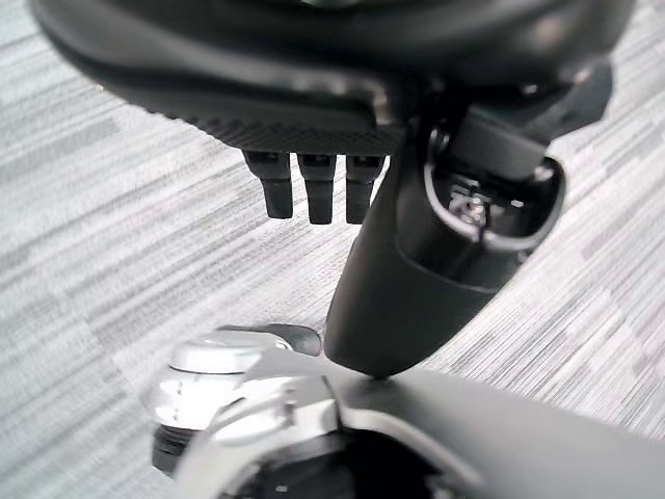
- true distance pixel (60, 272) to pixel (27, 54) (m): 0.38
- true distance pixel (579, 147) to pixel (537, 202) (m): 0.92
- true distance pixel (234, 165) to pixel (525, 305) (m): 0.67
